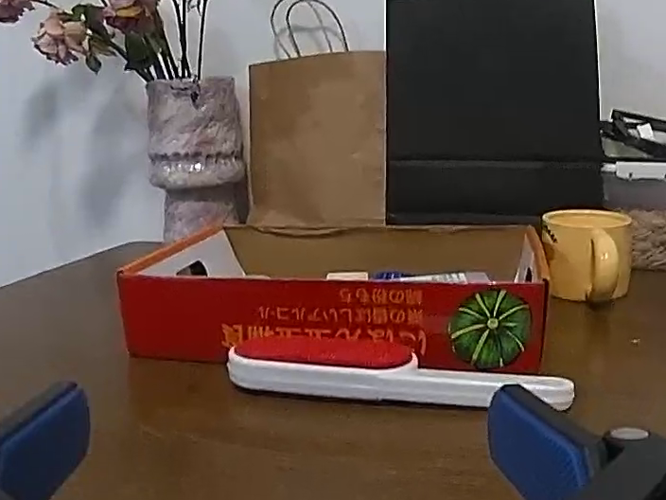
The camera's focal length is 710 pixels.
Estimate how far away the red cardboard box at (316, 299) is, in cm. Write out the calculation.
True size ~ 31.9 cm
Edges: (120, 299), (547, 299)
Size in pixels = 547 - 120 = 427 px
Distance = focal length * true size / size in pixels = 710 * 31.9 / 427 = 53.0 cm
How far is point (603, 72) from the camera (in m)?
0.814
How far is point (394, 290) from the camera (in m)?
0.483
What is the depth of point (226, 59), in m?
1.000
